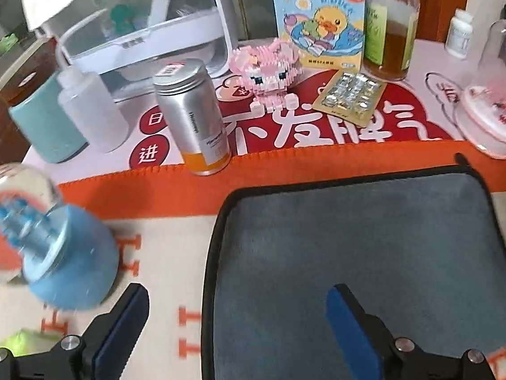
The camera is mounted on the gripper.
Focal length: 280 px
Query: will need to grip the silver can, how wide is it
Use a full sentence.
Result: In reality, the silver can is 5.0 centimetres wide.
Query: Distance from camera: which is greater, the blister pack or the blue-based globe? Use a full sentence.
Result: Comparing the blue-based globe and the blister pack, the more distant object is the blister pack.
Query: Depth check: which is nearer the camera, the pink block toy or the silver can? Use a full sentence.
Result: The nearer to the camera, of the pink block toy and the silver can, is the silver can.
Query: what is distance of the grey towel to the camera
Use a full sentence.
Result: The estimated depth of the grey towel from the camera is 20.2 centimetres.
